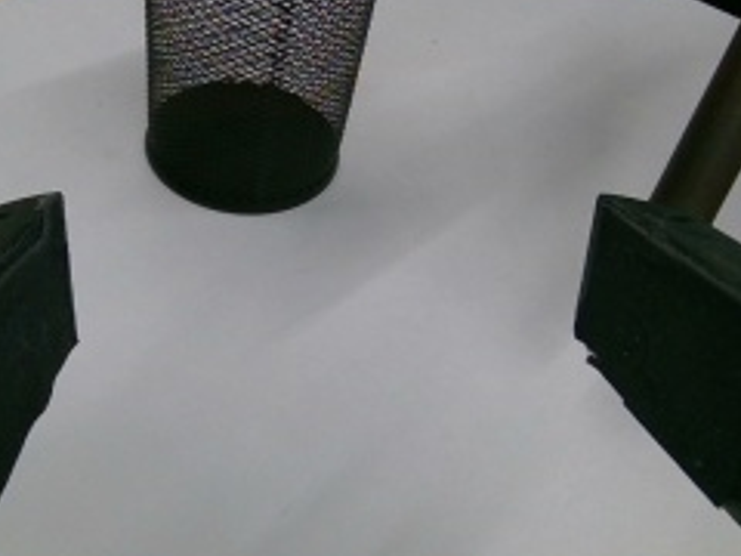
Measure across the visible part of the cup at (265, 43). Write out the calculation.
Physical span ≈ 7.7 cm
Opposite edges: (146, 43), (365, 43)
Span in the image = 365 - 146 = 219 px
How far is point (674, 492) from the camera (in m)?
0.205
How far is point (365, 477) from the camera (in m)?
0.196
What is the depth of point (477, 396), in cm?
22.0
